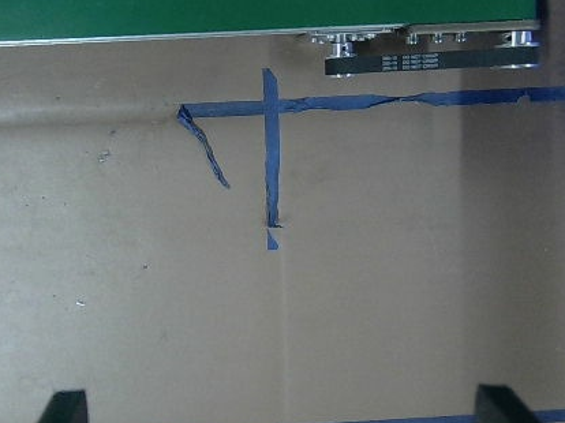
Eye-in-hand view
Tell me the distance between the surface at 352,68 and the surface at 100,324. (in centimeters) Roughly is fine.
approx. 25 centimeters
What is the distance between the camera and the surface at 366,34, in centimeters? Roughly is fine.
approx. 38 centimeters
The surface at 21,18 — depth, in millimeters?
approx. 346 millimeters
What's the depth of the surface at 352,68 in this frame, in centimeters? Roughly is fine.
approx. 40 centimeters
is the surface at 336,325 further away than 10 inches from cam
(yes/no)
yes
